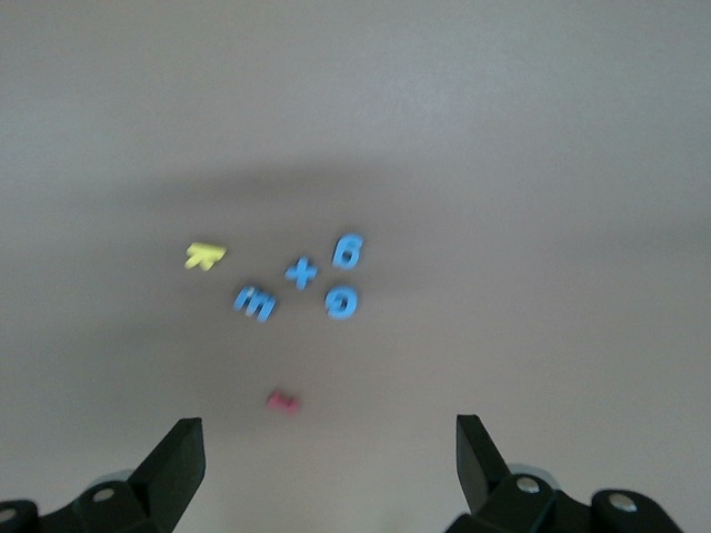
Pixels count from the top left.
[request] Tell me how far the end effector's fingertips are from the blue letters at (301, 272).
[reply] 27.5 centimeters.
